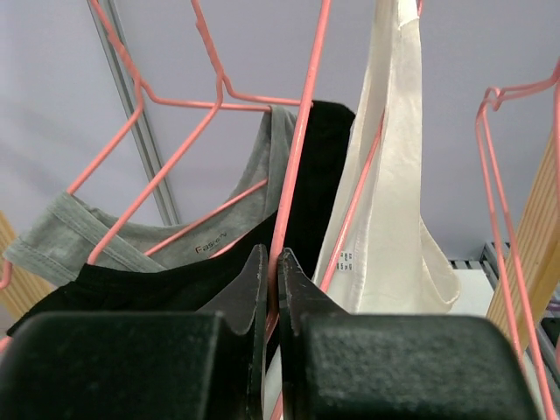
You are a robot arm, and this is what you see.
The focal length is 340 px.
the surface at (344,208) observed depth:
7.4 inches.
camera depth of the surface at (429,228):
30.1 inches.
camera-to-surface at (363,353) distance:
1.3 inches.
